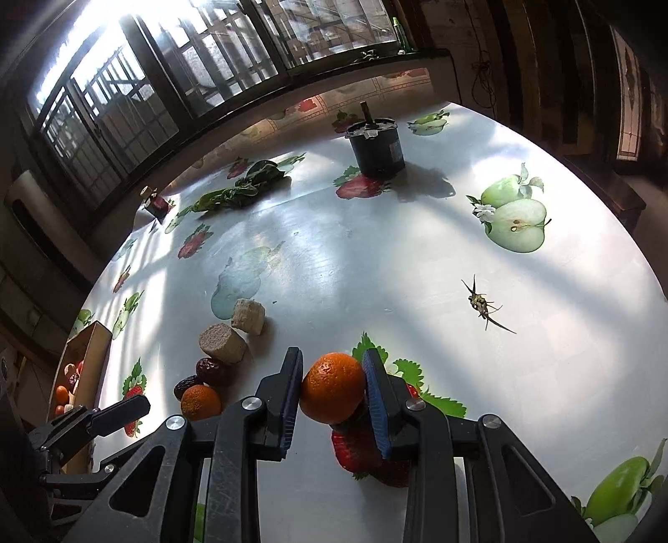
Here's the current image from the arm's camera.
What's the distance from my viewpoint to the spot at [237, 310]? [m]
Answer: It's about 0.186 meters away.
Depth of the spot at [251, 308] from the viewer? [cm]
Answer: Close to 18.8 centimeters.
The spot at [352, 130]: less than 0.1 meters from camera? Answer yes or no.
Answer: No.
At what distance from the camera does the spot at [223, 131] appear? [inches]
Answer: I'd say 40.2 inches.
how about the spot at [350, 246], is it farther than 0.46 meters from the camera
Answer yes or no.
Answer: No.
